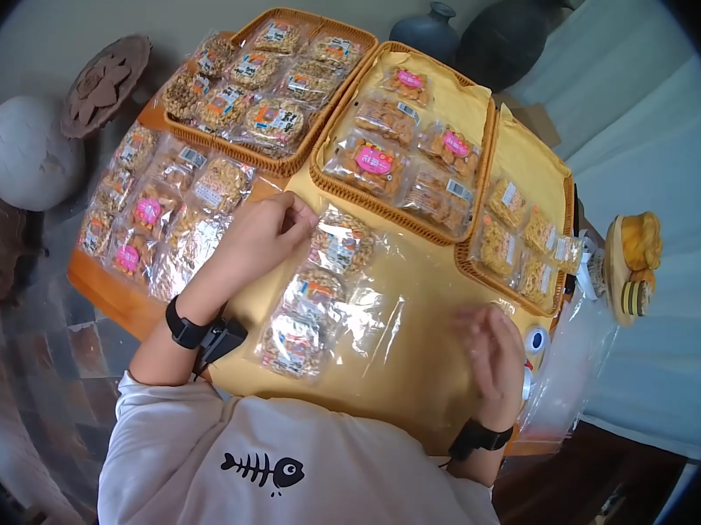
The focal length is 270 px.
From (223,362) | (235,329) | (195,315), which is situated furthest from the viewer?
(223,362)

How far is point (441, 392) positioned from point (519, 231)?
10.95 inches

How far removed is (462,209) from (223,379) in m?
0.409

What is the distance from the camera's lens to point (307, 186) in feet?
1.184

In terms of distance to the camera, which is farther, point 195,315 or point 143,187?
point 143,187

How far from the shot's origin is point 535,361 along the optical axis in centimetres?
40.3

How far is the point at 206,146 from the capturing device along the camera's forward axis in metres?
0.335

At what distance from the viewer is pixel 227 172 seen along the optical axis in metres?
0.325

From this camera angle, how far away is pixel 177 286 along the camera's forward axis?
30.3cm

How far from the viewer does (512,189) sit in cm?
35.6

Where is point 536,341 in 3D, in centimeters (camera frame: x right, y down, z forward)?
(34.8, 14.8, 39.8)

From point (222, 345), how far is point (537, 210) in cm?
51.9

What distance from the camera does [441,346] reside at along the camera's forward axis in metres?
0.361

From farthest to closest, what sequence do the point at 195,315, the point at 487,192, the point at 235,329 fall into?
the point at 487,192, the point at 235,329, the point at 195,315

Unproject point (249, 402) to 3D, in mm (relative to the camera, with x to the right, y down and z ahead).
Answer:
(-124, 175, 287)

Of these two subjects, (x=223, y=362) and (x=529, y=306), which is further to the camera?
(x=529, y=306)

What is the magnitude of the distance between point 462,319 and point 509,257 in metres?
0.135

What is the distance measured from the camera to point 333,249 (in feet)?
1.117

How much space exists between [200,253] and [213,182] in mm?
99

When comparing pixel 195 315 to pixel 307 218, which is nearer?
pixel 195 315

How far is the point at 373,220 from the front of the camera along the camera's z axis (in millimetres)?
383

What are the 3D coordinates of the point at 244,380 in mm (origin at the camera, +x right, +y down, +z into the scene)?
(-142, 162, 322)

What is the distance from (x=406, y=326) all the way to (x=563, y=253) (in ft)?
1.102
